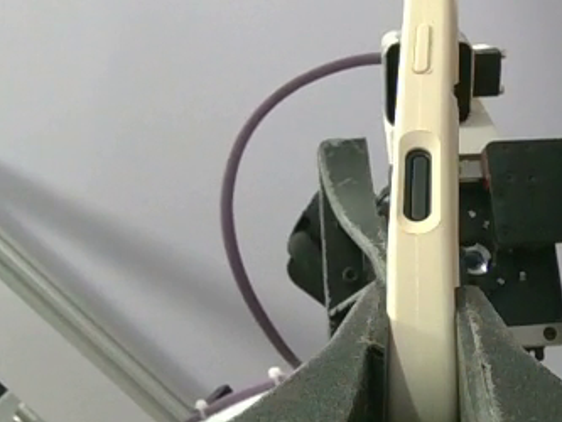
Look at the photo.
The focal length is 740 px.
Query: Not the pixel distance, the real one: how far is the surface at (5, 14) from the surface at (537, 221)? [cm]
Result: approximately 72.6 cm
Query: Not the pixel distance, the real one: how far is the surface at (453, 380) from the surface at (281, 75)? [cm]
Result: approximately 68.5 cm
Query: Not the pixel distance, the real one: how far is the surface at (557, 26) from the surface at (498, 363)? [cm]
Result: approximately 67.3 cm
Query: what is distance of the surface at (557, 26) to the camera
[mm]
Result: approximately 689 mm
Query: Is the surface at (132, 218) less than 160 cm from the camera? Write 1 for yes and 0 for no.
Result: 1
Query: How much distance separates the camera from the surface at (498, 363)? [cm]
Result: approximately 9.6 cm
